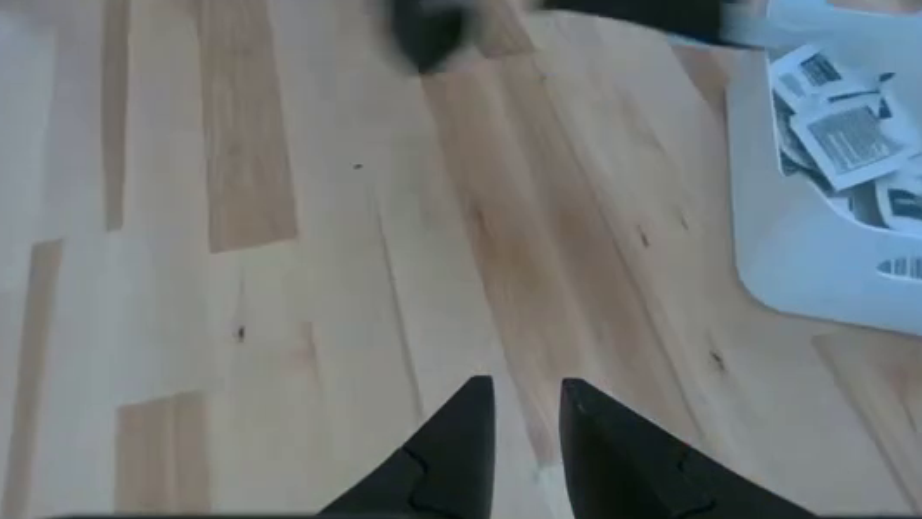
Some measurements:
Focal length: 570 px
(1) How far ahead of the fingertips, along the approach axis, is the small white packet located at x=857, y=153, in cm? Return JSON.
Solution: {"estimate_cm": 22.7}
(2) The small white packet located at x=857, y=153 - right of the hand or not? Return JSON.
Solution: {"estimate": true}
